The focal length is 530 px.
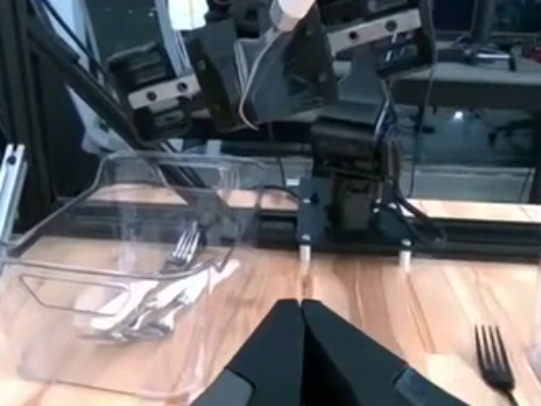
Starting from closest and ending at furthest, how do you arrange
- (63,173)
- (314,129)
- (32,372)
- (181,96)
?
(181,96) → (32,372) → (314,129) → (63,173)

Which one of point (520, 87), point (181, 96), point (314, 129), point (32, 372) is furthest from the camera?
point (520, 87)

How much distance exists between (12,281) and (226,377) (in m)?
0.326

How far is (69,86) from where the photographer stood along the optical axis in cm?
55.8

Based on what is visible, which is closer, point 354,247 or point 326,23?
point 326,23

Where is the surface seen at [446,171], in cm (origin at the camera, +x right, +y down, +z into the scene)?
(110.4, -19.3, 340.5)

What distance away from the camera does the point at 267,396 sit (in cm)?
6.5

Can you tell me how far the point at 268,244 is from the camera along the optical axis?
0.604 m

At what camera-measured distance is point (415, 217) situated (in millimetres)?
635

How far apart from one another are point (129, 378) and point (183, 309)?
7.0cm

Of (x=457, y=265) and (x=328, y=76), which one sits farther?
(x=457, y=265)

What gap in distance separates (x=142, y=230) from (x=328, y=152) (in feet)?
0.723

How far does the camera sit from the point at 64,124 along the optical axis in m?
0.592

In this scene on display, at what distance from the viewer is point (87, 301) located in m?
0.342

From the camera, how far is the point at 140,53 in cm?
32.3

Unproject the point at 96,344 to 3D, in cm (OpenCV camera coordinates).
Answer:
(-12.3, 9.9, 36.7)

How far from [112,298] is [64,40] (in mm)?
337

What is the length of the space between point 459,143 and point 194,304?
3.641 metres

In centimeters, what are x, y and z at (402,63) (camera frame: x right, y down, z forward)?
(7.3, -7.8, 30.5)

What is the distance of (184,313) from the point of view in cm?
37.6

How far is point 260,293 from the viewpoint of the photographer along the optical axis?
0.508m

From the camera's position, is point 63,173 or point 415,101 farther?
point 415,101

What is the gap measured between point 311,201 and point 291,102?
354mm
